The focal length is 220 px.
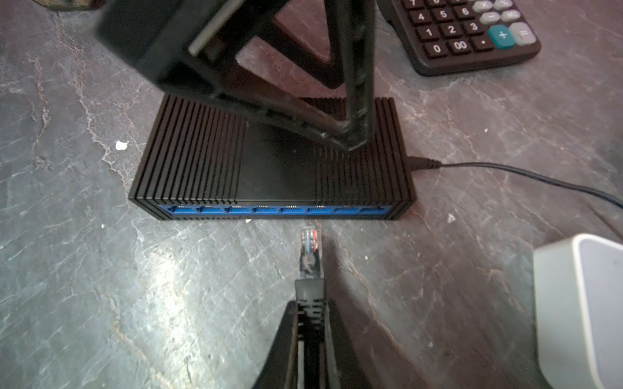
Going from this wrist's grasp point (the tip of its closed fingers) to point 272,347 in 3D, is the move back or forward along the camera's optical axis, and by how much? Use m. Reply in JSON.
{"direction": "back", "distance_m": 0.024}

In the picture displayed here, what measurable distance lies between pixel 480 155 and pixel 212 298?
19.1 centimetres

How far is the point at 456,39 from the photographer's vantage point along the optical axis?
0.181 m

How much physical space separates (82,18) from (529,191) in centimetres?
39.0

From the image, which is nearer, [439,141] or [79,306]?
[79,306]

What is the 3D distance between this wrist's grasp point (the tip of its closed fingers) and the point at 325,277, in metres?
0.026

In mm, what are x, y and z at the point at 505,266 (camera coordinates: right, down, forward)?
(112, 41, 123)

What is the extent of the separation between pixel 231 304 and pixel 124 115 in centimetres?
14.8

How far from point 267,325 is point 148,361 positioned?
5.5cm

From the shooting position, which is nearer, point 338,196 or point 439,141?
point 338,196

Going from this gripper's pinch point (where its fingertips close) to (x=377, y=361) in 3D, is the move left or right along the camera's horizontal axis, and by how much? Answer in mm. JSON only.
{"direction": "right", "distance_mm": 34}

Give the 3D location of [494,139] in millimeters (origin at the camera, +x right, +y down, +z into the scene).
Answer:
(138, -34, 161)

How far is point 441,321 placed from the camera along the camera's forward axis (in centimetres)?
11.1

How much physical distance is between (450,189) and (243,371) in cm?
15.1

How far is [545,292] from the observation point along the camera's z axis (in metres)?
0.113

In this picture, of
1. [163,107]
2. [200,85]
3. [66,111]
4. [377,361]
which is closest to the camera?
[200,85]

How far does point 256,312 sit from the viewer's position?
0.110 m

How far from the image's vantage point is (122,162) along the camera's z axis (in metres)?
0.142

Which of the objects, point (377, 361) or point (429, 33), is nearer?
point (377, 361)

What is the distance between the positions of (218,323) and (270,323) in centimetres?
2.5

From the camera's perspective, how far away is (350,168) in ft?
0.383

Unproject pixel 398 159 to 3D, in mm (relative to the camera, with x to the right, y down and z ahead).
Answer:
(49, -15, 118)

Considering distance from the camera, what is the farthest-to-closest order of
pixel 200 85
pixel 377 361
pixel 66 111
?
pixel 66 111
pixel 377 361
pixel 200 85

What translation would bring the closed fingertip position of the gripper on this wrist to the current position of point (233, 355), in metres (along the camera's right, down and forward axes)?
(-0.033, 0.022, 0.008)

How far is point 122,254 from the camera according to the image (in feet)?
0.390

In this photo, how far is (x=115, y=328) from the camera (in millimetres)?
105

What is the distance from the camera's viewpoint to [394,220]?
0.132m
